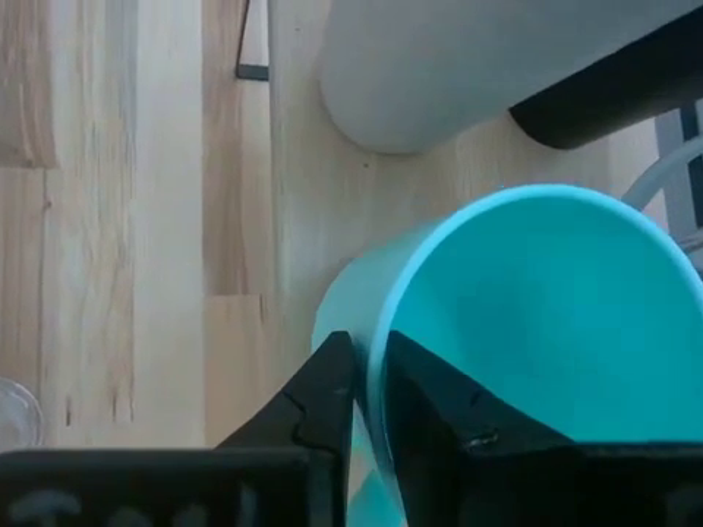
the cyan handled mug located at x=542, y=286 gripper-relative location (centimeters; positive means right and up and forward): (6, 0, 3)
